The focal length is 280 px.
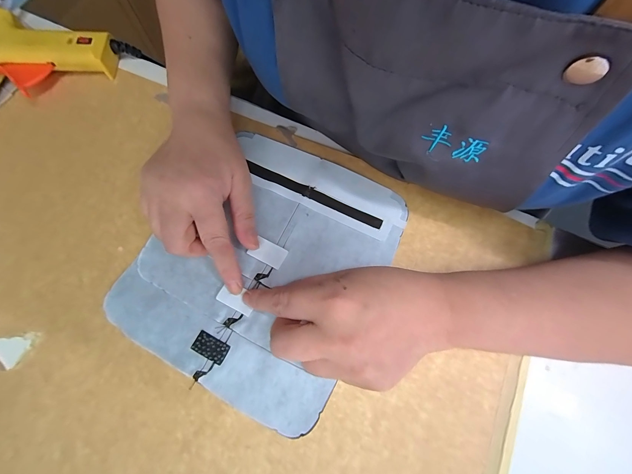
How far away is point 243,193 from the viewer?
235 mm

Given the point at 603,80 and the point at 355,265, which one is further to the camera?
the point at 355,265

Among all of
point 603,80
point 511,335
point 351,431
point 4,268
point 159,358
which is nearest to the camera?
point 603,80

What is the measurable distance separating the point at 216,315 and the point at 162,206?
0.317 feet

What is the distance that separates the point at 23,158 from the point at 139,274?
7.45 inches

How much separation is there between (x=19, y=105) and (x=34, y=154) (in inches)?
2.69

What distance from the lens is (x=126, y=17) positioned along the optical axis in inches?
41.14

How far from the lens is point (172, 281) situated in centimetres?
24.1

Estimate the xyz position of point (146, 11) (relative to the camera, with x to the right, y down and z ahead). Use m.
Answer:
(-0.678, -0.904, 1.118)

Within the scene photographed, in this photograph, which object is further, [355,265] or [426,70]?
[355,265]

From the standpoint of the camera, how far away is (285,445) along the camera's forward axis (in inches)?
7.87

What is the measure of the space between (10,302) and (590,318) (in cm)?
44.2

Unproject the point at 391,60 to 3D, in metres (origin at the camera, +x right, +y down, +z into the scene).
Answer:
(0.037, -0.086, 0.136)

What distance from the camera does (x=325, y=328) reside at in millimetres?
173

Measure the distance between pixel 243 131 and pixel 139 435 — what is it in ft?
0.901

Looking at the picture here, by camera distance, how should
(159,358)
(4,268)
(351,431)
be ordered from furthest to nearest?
(4,268) → (159,358) → (351,431)

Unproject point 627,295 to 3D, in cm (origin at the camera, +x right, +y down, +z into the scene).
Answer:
(19.5, 3.6, 17.4)

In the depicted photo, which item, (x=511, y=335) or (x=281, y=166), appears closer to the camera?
(x=511, y=335)

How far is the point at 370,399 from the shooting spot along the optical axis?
0.689 feet

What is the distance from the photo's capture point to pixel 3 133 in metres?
0.293

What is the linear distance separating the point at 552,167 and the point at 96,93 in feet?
1.396

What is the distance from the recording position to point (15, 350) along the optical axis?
0.739ft

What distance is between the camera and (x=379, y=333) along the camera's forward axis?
0.172 meters
